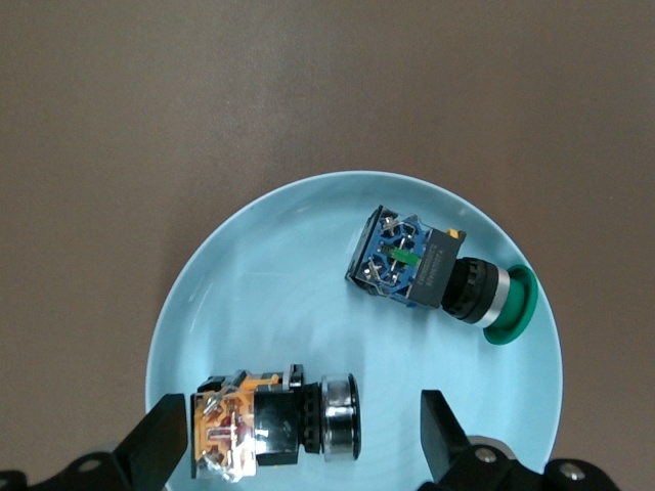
the point at column 365, row 304 camera range:
193 millimetres
distance between the point at column 292, row 118 and the point at column 525, row 243:
137 millimetres
pixel of the switch:
column 269, row 420
